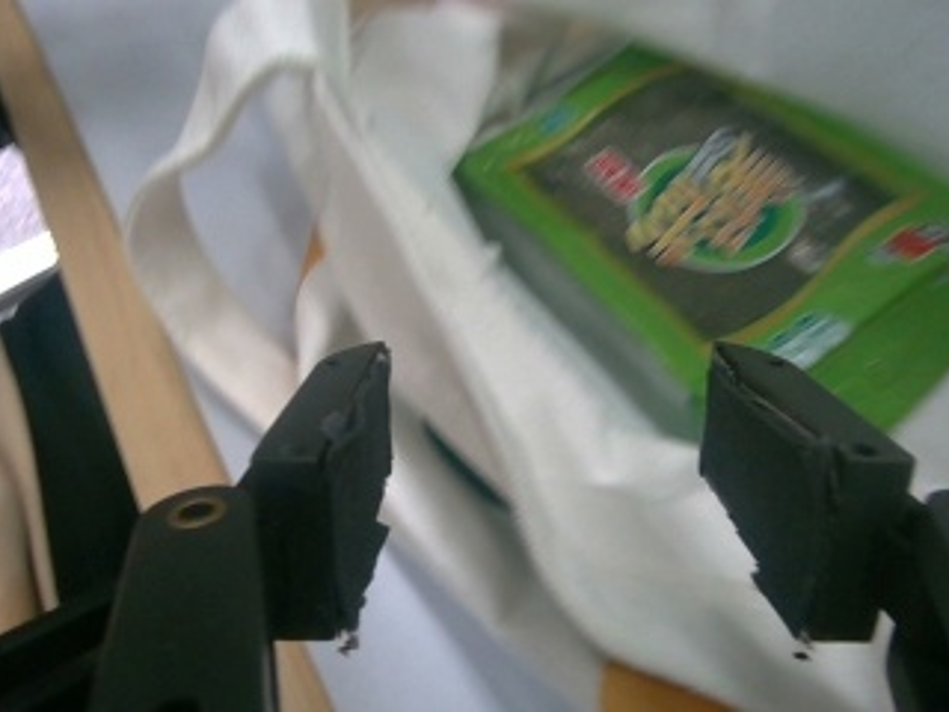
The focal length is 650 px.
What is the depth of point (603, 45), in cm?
24.4
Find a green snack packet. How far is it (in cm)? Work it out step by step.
Pixel: (701, 215)
Endpoints: (601, 68), (912, 406)
Size in pixels = √((912 - 601)² + (406 - 68)²) = 459 px
Real size ≈ 14.9 cm
Distance from the camera = focal length · real size / size in pixels = 650 · 14.9 / 459 = 21.1 cm
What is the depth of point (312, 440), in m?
0.07
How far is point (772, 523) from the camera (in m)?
0.08
